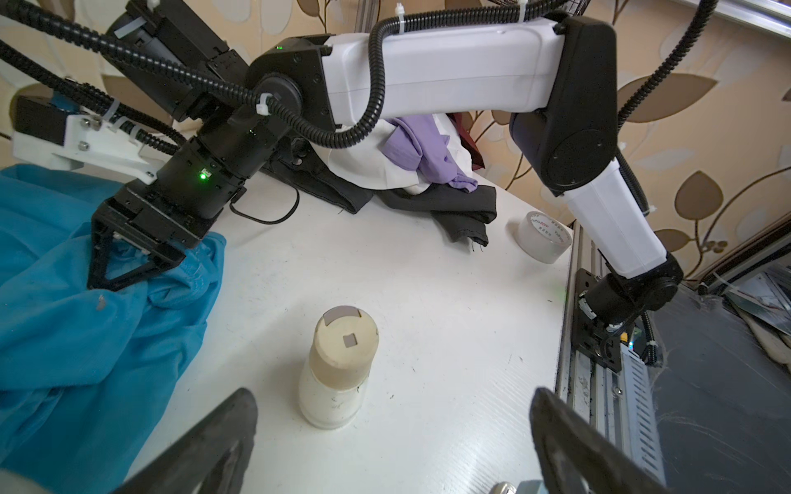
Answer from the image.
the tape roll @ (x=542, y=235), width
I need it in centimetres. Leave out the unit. 9.4
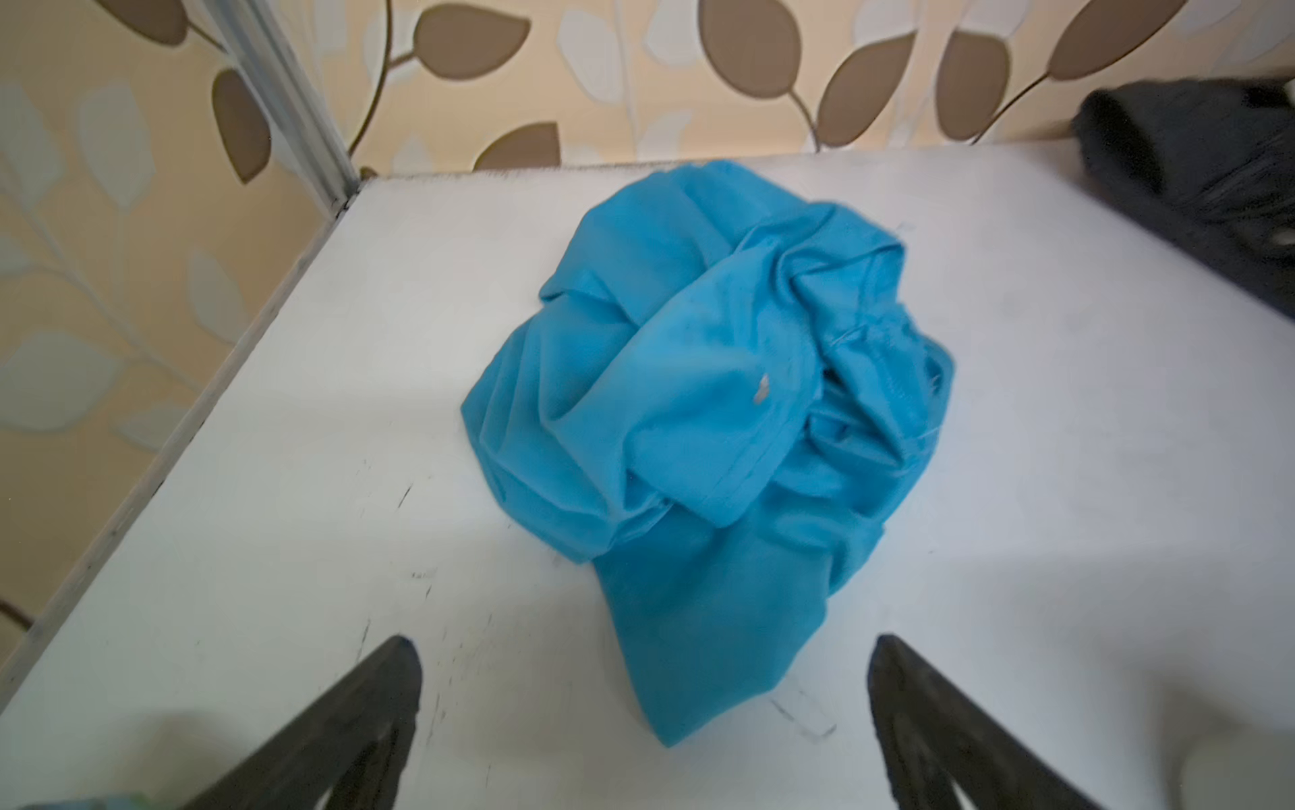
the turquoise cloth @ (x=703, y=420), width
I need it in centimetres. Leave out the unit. 20.0
